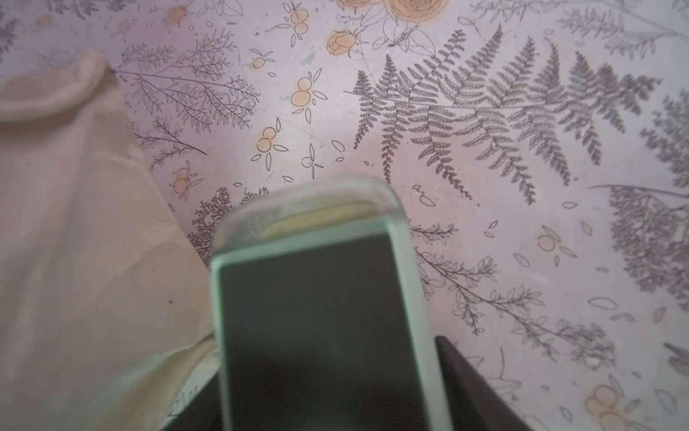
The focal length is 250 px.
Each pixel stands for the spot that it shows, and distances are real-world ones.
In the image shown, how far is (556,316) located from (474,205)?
0.059m

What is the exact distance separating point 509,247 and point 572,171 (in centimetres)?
5.0

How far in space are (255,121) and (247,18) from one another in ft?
0.267

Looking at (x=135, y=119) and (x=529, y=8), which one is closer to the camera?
(x=529, y=8)

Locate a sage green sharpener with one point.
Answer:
[318, 302]

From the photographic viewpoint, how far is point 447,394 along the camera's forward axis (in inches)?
3.15

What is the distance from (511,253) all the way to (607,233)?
4.4cm

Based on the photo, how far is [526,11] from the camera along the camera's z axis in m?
0.151

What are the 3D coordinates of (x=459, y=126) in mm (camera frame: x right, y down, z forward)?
(66, -48, 144)

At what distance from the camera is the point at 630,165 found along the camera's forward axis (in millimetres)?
126

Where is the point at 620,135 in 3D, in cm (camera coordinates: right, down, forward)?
(14.2, -3.9, 13.0)

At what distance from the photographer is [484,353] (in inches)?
4.77

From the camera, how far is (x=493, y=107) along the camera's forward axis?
14.3 centimetres

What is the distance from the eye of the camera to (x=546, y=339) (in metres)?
0.118

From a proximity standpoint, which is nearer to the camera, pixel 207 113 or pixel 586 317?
pixel 586 317

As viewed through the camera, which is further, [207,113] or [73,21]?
[73,21]

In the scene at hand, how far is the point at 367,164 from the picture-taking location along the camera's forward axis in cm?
14.9

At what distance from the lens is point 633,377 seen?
11.1 cm
